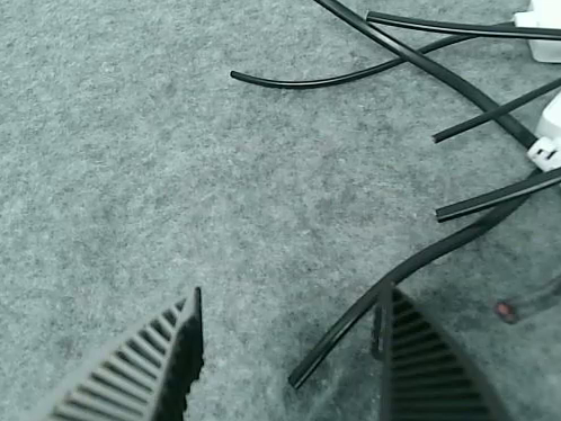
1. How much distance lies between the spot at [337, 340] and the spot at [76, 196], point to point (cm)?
14 centimeters
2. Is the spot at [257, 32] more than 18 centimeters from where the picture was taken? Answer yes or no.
Yes
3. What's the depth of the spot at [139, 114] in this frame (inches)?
10 inches
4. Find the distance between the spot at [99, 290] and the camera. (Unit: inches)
8 inches
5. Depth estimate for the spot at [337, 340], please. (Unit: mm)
181 millimeters
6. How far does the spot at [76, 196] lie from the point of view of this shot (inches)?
9 inches
